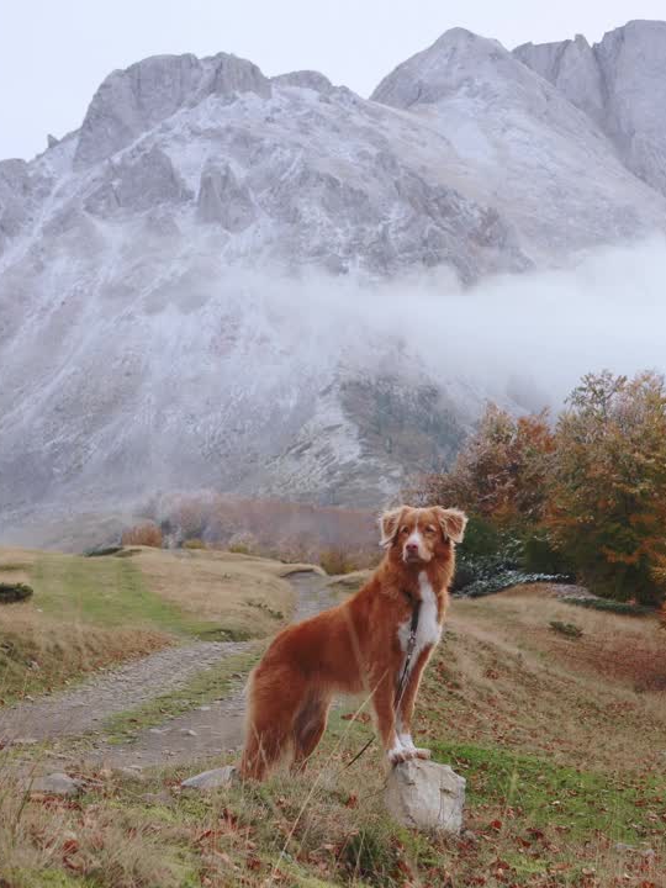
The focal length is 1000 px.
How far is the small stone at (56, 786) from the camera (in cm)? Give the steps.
Endpoints: (29, 783), (84, 786)
Actual size ≈ 35.1 cm
Size in the image = √((84 − 29)² + (786 − 783)²) = 55 px
Distance from the camera = focal length × actual size ÷ size in the image = 1000 × 35.1 ÷ 55 = 638.2 cm
